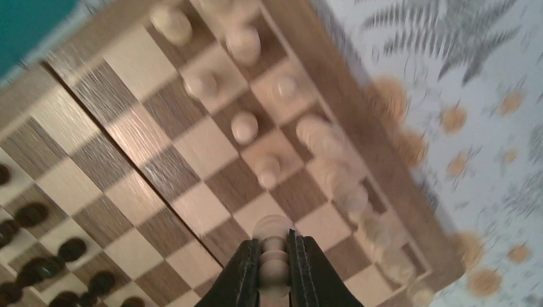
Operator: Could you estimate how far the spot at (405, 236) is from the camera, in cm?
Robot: Depth: 20 cm.
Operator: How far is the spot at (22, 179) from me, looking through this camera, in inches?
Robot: Roughly 7 in.
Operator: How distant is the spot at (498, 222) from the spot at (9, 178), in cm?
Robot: 36 cm
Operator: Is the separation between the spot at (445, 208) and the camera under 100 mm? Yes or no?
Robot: no
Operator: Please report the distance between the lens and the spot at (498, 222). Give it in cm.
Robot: It's roughly 22 cm from the lens.
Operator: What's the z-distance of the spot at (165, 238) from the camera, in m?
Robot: The camera is 0.19 m from the spot at (165, 238).
